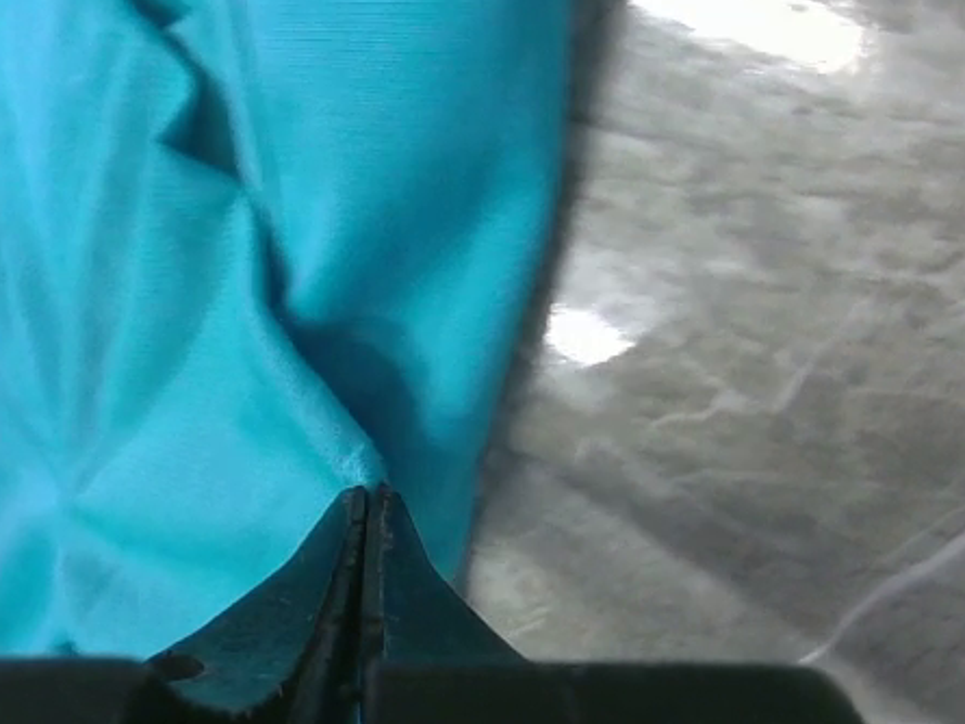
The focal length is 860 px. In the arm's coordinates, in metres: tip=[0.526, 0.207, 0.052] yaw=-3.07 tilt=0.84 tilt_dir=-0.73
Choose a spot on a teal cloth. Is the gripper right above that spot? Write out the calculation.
Teal cloth: at (233, 135)
Going straight down, the gripper lands at: (437, 474)
Gap right in the image ~ -0.050 m
Gap up in the image ~ 0.062 m
Image right, in the arm's axes = (cos(yaw), sin(yaw)) = (cos(-3.07), sin(-3.07)) = (-0.997, -0.072)
Image up, in the arm's axes = (-sin(yaw), cos(yaw)) = (0.072, -0.997)
Move = gap right * image right + gap up * image up = -0.050 * (-0.997, -0.072) + 0.062 * (0.072, -0.997) = (0.054, -0.058) m
Target = tip + move = (0.526, 0.207) + (0.054, -0.058) = (0.580, 0.149) m
Length of the move = sqrt(0.054**2 + (-0.058)**2) = 0.079 m
Lined up (within 0.02 m)? 0.079 >= 0.02, so no
